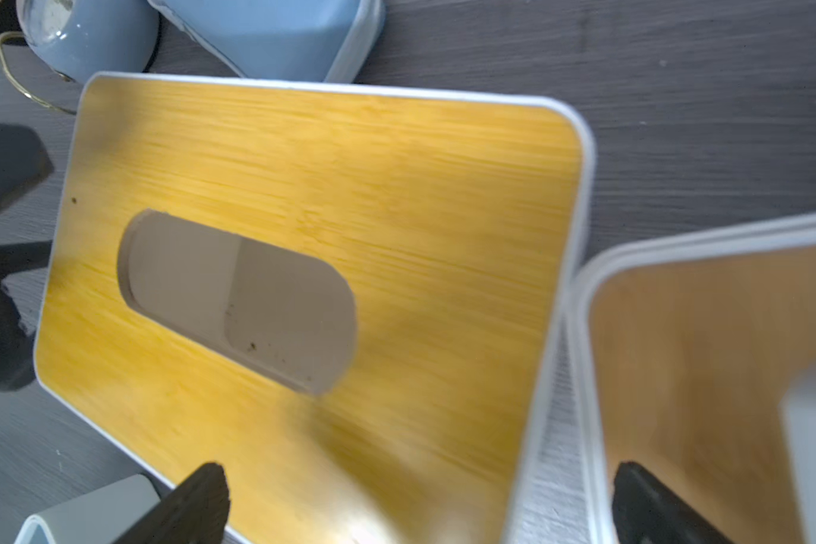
How far forward is the bamboo-tan box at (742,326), measured from the fingertips along where the gripper points in centimetres? Format: JSON
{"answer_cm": 1.9}
How far forward, along the gripper's axis, is the small round clock from the tips of the jaws in centimetres? Format: JSON
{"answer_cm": 23.9}
How far laterally do the gripper fingers have to travel to be aligned with the bamboo-tan box in centimetres? Format: JSON Use signs: + is right.
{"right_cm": 7.8}
Gripper-to-small round clock alignment offset, please. [centimetres] Format: JSON Positive means right and up.
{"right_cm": -23.6, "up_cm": 10.4}
Looking through the wrist camera, do I go up or down to face the bamboo-tan box head-on? Format: JSON
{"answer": "up"}
